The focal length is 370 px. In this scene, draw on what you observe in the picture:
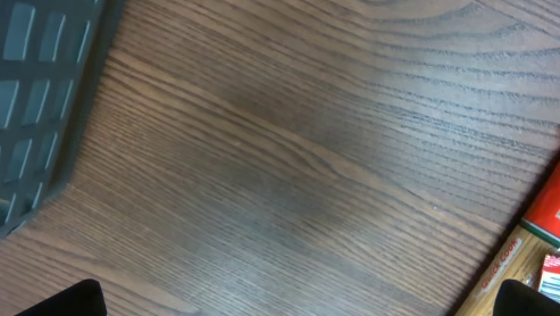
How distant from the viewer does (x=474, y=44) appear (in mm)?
232

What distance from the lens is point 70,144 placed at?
280 mm

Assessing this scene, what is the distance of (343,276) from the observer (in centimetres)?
27.2

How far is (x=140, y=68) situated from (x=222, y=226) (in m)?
0.131

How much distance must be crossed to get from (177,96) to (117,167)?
0.248 ft

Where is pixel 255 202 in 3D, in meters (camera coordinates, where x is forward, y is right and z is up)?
(0.275, -0.018, -0.033)

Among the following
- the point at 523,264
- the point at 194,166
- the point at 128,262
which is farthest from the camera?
the point at 128,262

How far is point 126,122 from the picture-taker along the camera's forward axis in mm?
282

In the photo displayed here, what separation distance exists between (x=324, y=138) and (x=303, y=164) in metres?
0.024

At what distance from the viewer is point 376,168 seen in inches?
10.04

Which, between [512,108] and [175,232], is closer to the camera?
[512,108]

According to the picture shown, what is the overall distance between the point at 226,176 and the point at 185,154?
0.035 meters

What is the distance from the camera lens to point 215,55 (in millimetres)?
262

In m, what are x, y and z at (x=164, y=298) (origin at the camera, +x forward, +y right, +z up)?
(0.301, -0.095, -0.115)

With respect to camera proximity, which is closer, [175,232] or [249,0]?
[249,0]

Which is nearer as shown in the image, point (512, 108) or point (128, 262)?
point (512, 108)

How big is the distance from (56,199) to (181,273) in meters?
0.118

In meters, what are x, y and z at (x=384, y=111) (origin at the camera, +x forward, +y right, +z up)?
(0.248, 0.071, 0.031)

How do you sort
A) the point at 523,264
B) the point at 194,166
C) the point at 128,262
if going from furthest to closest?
1. the point at 128,262
2. the point at 194,166
3. the point at 523,264

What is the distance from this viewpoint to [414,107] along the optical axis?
0.802ft

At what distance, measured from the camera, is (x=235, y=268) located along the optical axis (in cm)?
28.6

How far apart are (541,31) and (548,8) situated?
0.013m

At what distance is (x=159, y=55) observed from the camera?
10.60 inches
